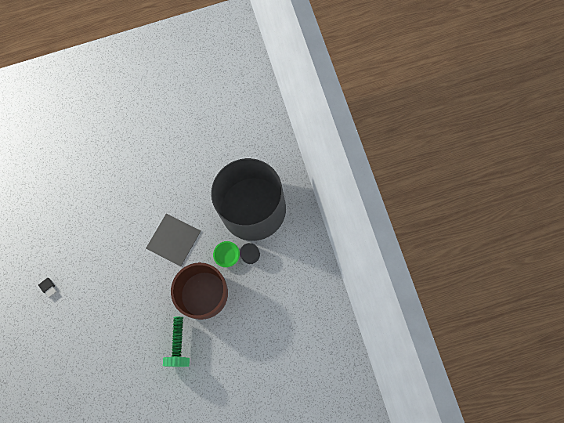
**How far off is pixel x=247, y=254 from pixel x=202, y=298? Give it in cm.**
12.0

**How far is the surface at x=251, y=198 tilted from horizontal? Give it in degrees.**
0

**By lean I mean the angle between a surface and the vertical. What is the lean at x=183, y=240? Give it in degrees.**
90

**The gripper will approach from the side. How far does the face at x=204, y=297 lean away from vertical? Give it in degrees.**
90

